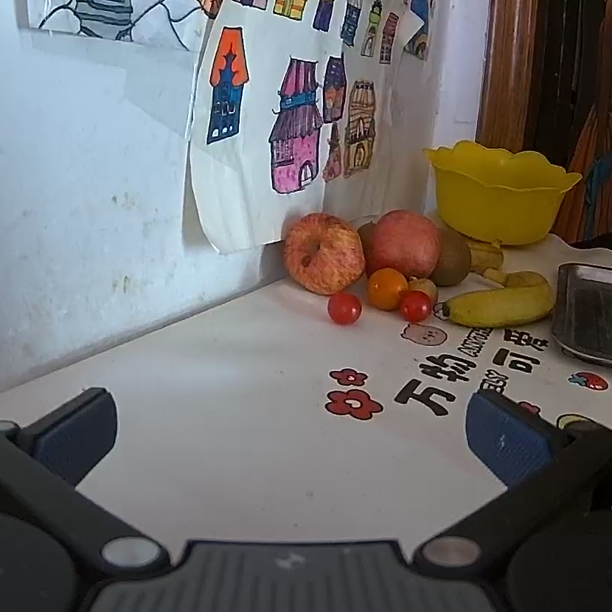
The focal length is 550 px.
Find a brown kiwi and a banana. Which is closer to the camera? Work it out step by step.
Brown kiwi: pixel (453, 266), depth ≈ 48.1 cm
Banana: pixel (526, 296), depth ≈ 40.7 cm
Compare the depths: 40.7 < 48.1
Answer: banana
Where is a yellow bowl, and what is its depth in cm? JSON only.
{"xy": [501, 197], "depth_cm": 62.1}
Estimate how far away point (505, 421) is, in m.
0.11
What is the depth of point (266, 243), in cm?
41.1
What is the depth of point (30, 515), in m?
0.06
